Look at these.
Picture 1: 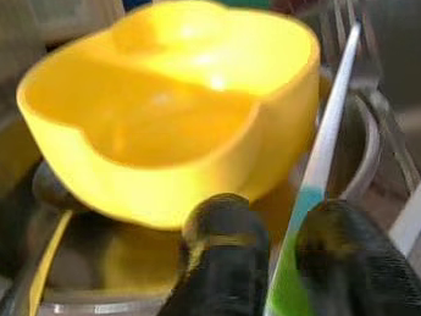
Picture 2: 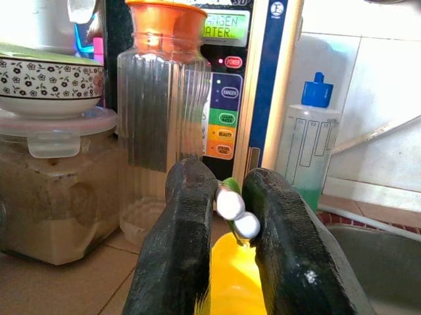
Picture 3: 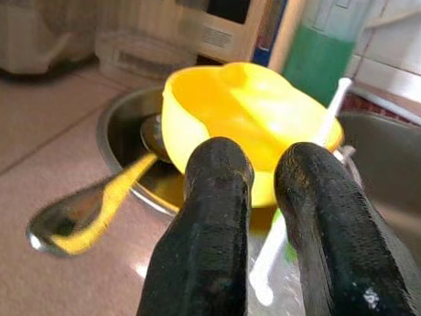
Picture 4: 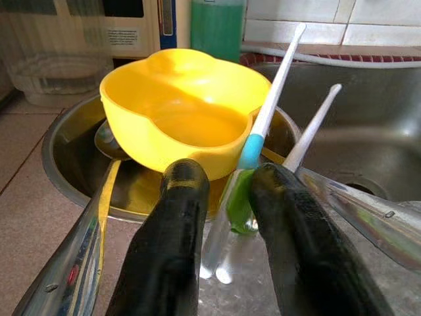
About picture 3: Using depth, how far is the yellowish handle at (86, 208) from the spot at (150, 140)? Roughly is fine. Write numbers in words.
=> ninety-three millimetres
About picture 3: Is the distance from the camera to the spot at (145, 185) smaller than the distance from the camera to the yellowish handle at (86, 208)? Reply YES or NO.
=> NO
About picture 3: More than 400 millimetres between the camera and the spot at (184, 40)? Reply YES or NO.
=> NO
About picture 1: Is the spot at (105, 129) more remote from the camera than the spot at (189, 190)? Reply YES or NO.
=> YES
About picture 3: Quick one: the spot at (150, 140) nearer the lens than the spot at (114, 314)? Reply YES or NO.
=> NO
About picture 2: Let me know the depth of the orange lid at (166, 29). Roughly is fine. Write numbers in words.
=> two hundred thirty millimetres
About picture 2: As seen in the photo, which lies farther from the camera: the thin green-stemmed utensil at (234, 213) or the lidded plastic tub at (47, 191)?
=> the lidded plastic tub
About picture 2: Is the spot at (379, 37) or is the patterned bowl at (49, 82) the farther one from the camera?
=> the spot at (379, 37)
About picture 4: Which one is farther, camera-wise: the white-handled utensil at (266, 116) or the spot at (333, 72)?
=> the spot at (333, 72)
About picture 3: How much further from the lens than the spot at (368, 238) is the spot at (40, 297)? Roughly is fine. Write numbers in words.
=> one hundred millimetres
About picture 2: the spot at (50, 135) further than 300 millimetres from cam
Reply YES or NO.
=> NO
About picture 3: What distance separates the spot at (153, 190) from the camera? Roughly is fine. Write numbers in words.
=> one hundred ninety-four millimetres
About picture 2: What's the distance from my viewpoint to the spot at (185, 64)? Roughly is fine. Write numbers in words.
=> two hundred thirty-nine millimetres
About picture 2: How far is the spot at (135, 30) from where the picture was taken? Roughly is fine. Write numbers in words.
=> two hundred forty millimetres
